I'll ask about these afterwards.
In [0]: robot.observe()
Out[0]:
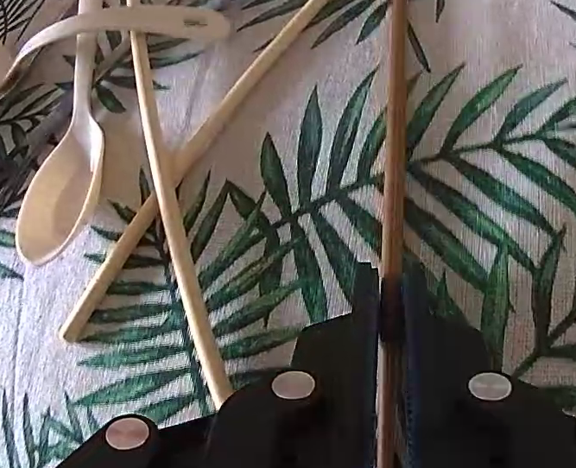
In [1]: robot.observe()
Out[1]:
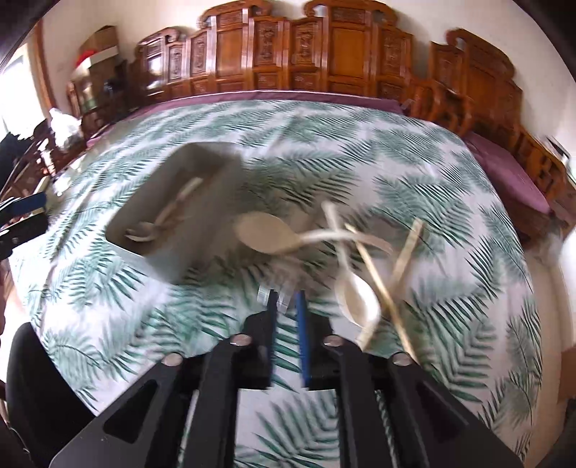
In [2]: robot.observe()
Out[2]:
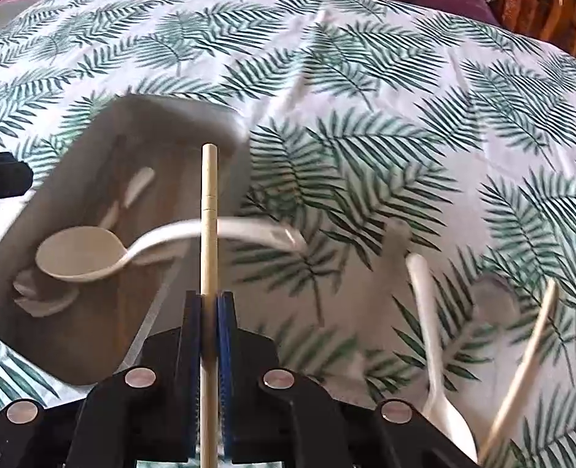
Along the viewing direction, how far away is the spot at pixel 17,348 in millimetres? 192 mm
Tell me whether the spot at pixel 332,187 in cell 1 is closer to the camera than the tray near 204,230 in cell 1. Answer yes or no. no
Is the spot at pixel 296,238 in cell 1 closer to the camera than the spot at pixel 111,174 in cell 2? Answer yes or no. yes
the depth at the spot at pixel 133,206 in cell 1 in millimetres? 242 mm
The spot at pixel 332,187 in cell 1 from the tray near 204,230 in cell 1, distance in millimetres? 182 mm
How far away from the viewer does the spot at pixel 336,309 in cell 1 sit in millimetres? 197 mm
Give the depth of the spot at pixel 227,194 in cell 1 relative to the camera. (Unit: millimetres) 273 mm
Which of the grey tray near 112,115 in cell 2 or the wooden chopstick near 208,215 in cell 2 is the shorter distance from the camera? the wooden chopstick
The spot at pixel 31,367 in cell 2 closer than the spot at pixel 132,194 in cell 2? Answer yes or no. yes
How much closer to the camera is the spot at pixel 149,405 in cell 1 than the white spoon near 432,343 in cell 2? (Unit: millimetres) 164 mm
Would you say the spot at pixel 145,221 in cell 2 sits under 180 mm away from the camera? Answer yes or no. no
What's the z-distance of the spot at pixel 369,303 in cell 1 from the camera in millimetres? 188 mm
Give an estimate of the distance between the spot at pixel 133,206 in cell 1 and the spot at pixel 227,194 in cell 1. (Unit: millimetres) 133 mm
